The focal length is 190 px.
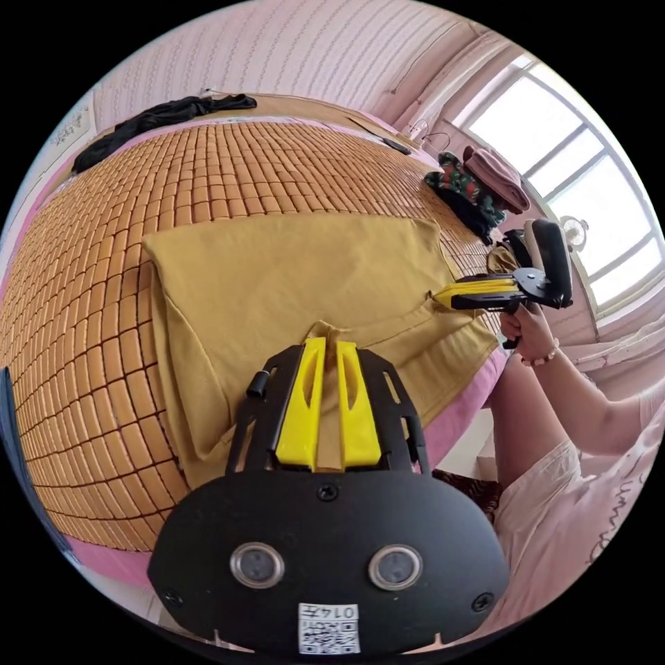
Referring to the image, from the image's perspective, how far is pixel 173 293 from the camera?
0.485ft

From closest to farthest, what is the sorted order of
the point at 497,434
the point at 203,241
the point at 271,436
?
1. the point at 271,436
2. the point at 203,241
3. the point at 497,434

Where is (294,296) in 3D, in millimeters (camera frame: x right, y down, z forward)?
(-43, -44, 197)

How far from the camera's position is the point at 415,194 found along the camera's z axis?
1.481 feet

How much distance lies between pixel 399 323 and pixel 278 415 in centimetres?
20.2

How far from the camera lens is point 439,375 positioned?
243mm

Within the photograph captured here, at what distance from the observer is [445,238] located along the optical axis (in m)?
0.404

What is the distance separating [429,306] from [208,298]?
0.945 feet

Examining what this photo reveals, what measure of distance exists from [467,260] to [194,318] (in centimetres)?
56.9

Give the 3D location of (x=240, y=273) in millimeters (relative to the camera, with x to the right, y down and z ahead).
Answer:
(-99, -68, 182)

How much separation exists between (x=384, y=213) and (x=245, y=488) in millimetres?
448

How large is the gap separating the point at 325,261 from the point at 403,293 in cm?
11.7

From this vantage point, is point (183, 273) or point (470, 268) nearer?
point (183, 273)

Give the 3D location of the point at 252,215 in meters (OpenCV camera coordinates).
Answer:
(-0.114, -0.170, 0.222)

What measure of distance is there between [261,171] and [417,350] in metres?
0.398

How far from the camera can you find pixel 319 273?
0.717 feet

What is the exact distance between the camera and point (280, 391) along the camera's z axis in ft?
0.274

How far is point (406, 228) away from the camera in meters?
0.332

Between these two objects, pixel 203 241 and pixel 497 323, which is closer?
pixel 203 241

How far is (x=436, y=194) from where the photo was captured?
54.0cm

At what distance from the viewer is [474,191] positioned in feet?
1.486

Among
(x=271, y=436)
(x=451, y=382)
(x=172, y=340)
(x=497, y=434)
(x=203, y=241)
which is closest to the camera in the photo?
(x=271, y=436)

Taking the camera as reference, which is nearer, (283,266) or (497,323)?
(283,266)
